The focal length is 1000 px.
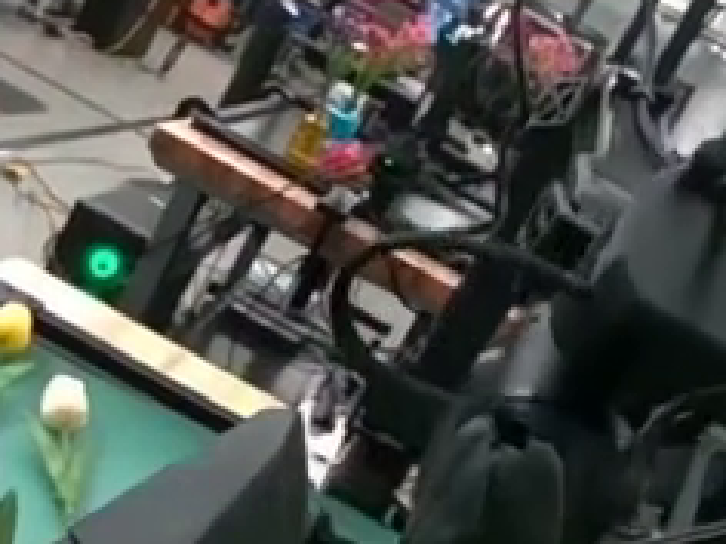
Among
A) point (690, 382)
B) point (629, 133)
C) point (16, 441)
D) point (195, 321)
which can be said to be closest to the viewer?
point (690, 382)

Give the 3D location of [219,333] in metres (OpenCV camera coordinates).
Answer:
(-0.376, 0.166, 2.731)

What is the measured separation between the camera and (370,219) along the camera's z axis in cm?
188.9

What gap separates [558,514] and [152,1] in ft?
18.910

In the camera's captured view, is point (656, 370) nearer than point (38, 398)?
Yes

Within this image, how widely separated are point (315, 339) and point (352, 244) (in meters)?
0.982

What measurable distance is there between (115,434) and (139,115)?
4493mm

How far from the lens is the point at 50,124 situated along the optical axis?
4283mm

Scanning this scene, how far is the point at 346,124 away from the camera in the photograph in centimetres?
227.8

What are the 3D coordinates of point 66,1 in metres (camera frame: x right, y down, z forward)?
(-1.613, -1.487, 5.678)

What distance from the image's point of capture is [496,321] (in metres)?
0.720

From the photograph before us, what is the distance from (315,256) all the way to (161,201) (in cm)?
84.5

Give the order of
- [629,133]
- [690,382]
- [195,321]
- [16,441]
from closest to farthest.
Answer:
[690,382], [629,133], [16,441], [195,321]

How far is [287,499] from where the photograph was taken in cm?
9.6

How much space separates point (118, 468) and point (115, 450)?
0.96 inches

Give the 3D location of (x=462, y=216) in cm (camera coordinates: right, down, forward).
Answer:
(21.3, -11.5, 207.7)

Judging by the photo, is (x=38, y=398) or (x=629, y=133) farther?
(x=38, y=398)

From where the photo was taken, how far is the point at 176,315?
102.11 inches

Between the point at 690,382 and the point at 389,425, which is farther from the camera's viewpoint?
the point at 389,425

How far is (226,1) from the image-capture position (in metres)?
5.648

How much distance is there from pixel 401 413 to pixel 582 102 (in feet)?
1.017

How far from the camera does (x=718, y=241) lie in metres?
0.307

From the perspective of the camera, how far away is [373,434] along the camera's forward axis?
0.817m
